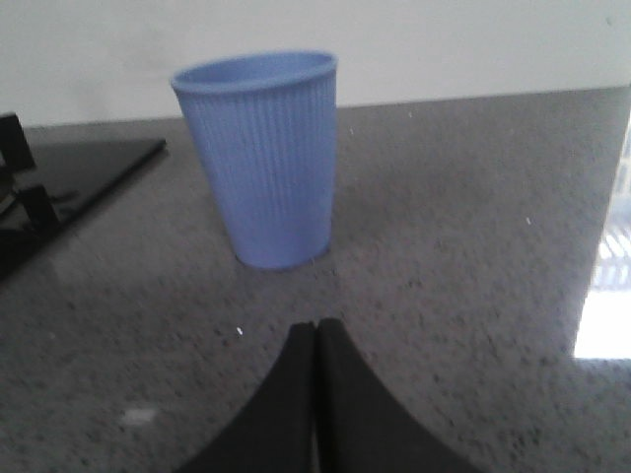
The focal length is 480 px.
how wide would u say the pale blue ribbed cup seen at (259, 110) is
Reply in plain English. The breadth of the pale blue ribbed cup seen at (259, 110) is about 7.0 centimetres.
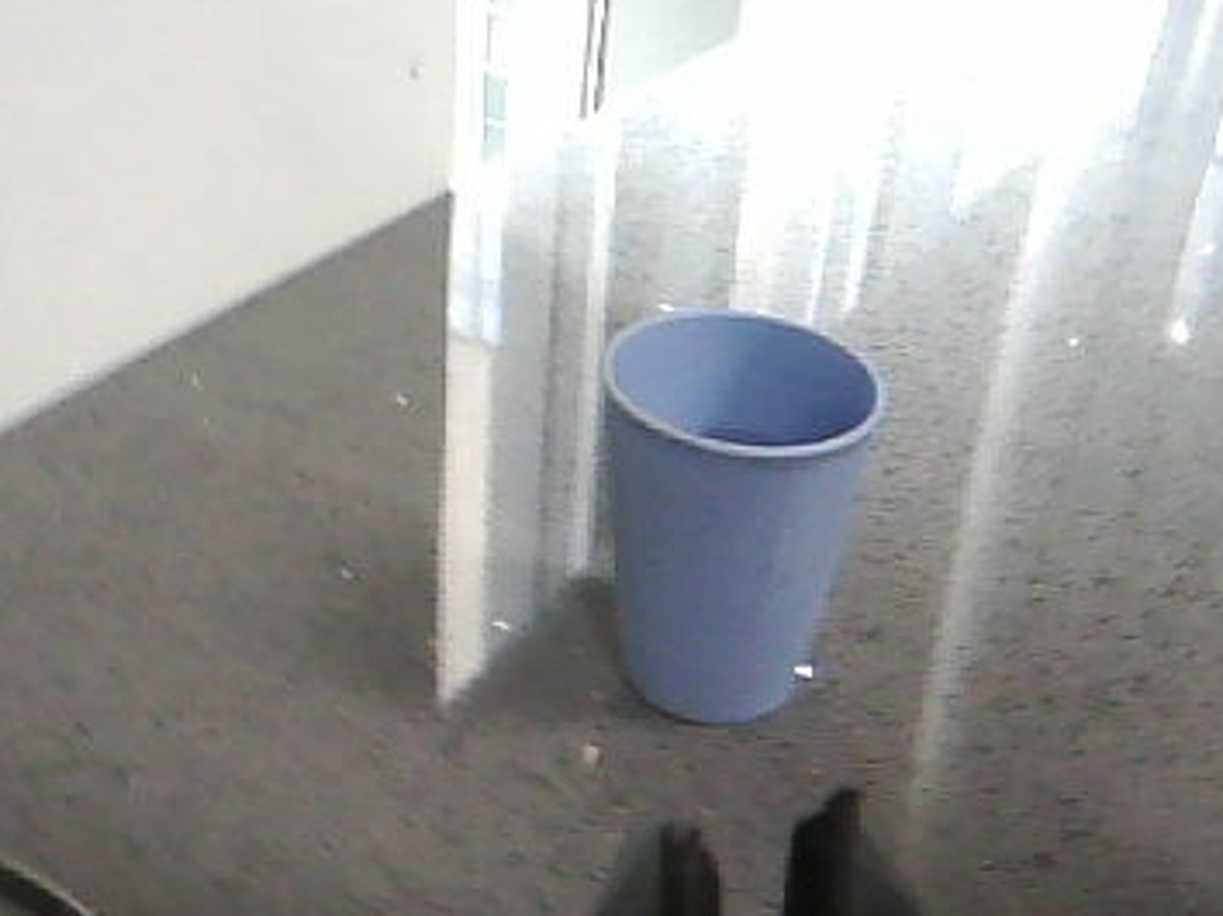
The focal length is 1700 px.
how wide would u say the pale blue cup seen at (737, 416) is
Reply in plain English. The breadth of the pale blue cup seen at (737, 416) is about 6.9 centimetres.
